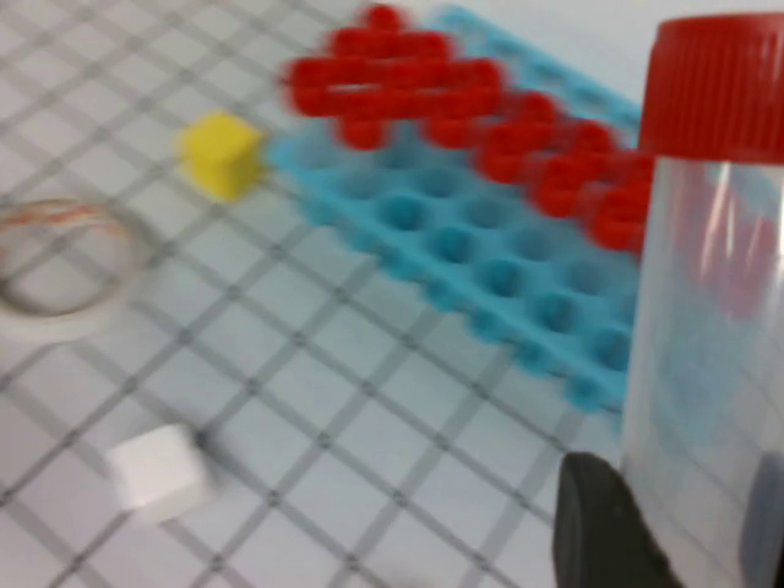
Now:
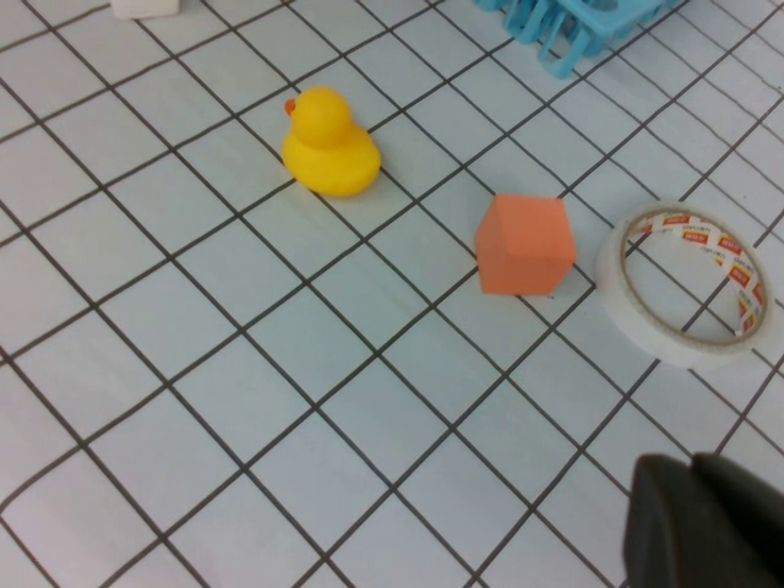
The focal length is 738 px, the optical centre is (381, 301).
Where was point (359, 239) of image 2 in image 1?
out of view
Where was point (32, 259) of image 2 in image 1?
out of view
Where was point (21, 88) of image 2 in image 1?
out of view
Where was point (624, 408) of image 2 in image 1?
out of view
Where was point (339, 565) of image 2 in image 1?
out of view
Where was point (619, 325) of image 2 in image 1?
out of view
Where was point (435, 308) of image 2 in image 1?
out of view
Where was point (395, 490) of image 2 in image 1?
out of view
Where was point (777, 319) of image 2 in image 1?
out of view
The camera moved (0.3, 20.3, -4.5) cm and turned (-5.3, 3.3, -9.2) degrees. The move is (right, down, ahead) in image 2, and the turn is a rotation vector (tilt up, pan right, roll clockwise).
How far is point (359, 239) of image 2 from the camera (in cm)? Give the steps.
Match in image 1: out of view, so can't triangulate
Estimated depth ≈ 37.7 cm
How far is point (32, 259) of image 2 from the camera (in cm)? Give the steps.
Match in image 1: out of view, so can't triangulate
Estimated depth ≈ 33.1 cm
